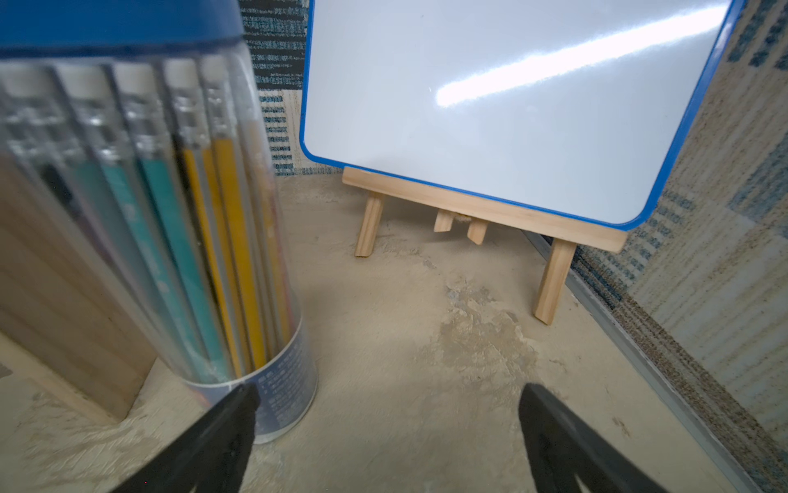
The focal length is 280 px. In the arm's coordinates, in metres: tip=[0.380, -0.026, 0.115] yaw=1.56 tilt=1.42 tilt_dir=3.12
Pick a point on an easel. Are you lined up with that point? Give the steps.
Easel: pixel (512, 98)
Where the gripper would land if lowered straight down: below the image
Error right in the image ≈ 0.089 m
Error up in the image ≈ 0.183 m
Image right, in the arm's axes = (cos(yaw), sin(yaw)) = (cos(1.56), sin(1.56)) = (0.011, 1.000)
Image up, in the arm's axes = (-sin(yaw), cos(yaw)) = (-1.000, 0.011)
Move = error right * image right + error up * image up = 0.089 * (0.011, 1.000) + 0.183 * (-1.000, 0.011) = (-0.182, 0.091) m
Goal = tip + move = (0.380, -0.026) + (-0.182, 0.091) = (0.198, 0.065) m
Distance to move = sqrt((-0.182)^2 + 0.091^2) = 0.203 m
Lined up (within 0.02 m)? 0.203 >= 0.02, so no
